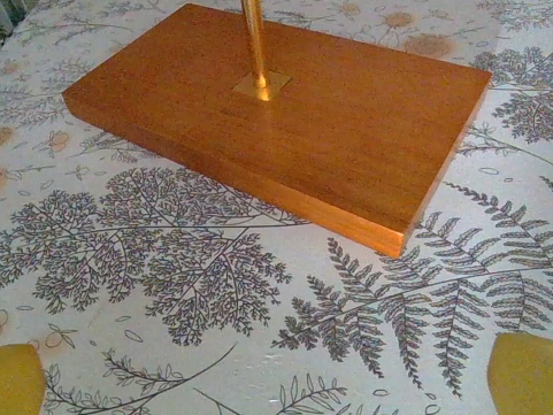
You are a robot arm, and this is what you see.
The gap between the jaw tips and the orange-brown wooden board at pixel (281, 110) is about 160 millimetres.
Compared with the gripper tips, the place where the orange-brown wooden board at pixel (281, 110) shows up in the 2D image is higher.
